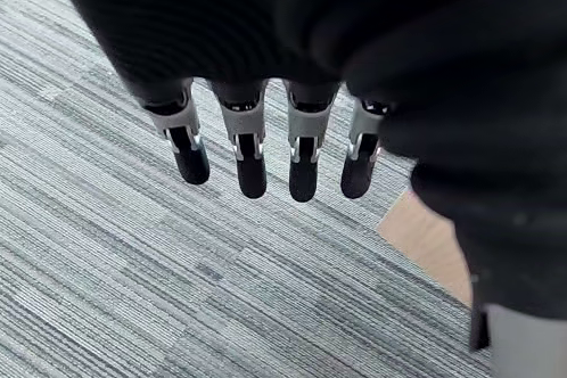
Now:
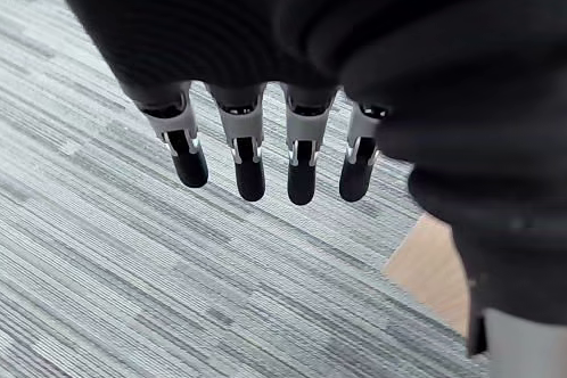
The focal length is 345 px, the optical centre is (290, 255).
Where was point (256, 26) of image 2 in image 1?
on the gripper
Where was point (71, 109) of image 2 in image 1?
[50, 52]
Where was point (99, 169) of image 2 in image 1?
[81, 116]
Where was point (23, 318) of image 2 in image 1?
[3, 268]
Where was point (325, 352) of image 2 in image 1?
[313, 309]
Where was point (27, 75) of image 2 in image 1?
[3, 14]
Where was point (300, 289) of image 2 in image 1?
[291, 247]
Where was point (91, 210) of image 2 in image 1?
[73, 159]
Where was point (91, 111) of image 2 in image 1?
[72, 54]
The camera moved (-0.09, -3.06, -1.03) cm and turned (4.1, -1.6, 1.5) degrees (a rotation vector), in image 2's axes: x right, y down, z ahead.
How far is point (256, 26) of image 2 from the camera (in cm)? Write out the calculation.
Match in image 1: it moves with the camera, so can't triangulate
Depth by eye: about 6.2 cm
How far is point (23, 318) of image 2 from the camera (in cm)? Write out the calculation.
Match in image 1: (3, 268)
Lens distortion: small
Corrected for the turn = (3, 268) rotated by (-4.1, 1.6, -1.5) degrees = (18, 300)
Parallax in y = 300 - 318 = -18 px
Pixels from centre = 300 - 255 = 45 px
Depth = (focal length * move down - pixels from centre * move ahead) / parallax = (345 * (-3.06) - 45 * (-1.03)) / (-18) = (-1055.7 - (-46.35)) / (-18) = -1009.35 / (-18) = 56.1 cm
